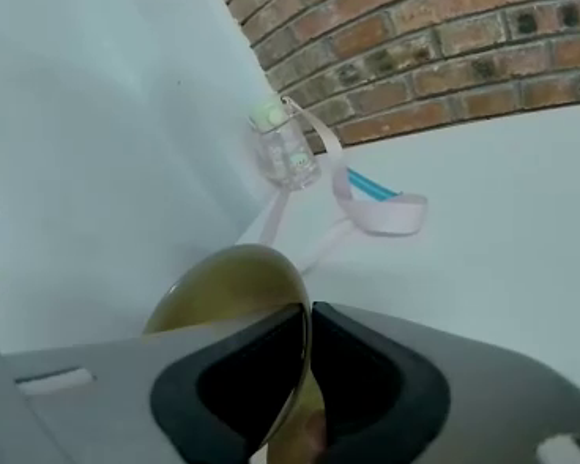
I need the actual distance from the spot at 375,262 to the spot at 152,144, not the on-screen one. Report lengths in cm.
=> A string stretched from the spot at 375,262 to the spot at 152,144 would measure 51.4 cm.
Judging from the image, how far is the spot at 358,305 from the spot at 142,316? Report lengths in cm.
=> The segment joining the spot at 358,305 and the spot at 142,316 has a length of 50.9 cm.
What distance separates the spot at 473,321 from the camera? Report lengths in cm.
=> Looking through the camera, the spot at 473,321 is about 15.6 cm away.
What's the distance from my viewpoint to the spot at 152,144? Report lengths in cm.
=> The distance from the camera to the spot at 152,144 is 47.5 cm.
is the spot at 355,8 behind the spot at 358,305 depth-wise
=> Yes.
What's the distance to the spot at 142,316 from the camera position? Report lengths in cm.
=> The scene depth at the spot at 142,316 is 50.8 cm.
